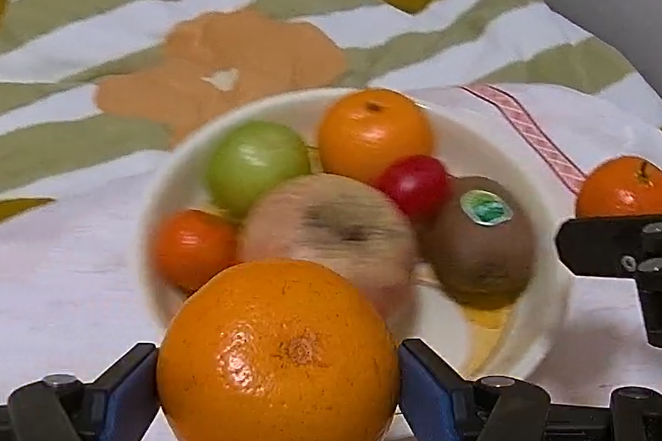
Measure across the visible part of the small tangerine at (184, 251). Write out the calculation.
Real size ≈ 4.0 cm
Opposite edges: (156, 272), (228, 221)
Size in the image = √((228 - 156)² + (272 - 221)²) = 88 px
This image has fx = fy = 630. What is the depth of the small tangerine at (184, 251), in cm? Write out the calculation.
Distance = focal length · real size / size in the image = 630 · 4.0 / 88 = 28.6 cm
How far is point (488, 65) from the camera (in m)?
0.68
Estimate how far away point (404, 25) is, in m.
0.77
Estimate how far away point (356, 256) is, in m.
0.23
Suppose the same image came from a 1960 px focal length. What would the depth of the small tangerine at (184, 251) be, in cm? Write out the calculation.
Distance = focal length · real size / size in the image = 1960 · 4.0 / 88 = 89.1 cm
